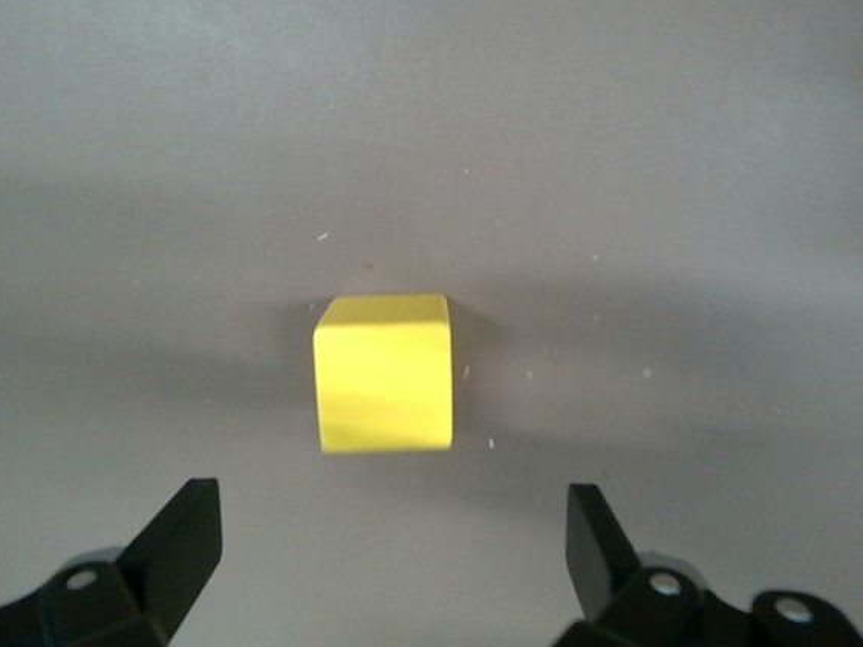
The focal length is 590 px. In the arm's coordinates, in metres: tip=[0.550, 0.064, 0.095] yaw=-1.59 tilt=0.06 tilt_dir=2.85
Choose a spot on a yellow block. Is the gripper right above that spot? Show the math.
Yellow block: pixel (381, 347)
Where the gripper would land: (409, 417)
Error right in the image ≈ -0.010 m
Error up in the image ≈ 0.027 m
Image right, in the arm's axes = (cos(yaw), sin(yaw)) = (cos(-1.59), sin(-1.59)) = (-0.019, -1.000)
Image up, in the arm's axes = (-sin(yaw), cos(yaw)) = (1.000, -0.019)
Move = error right × image right + error up × image up = -0.010 × (-0.019, -1.000) + 0.027 × (1.000, -0.019) = (0.027, 0.009) m
New position = tip + move = (0.550, 0.064) + (0.027, 0.009) = (0.577, 0.073) m
Distance to move = √(0.027² + 0.009²) = 0.028 m
Lined up (within 0.02 m)? 0.028 ≥ 0.02, so no
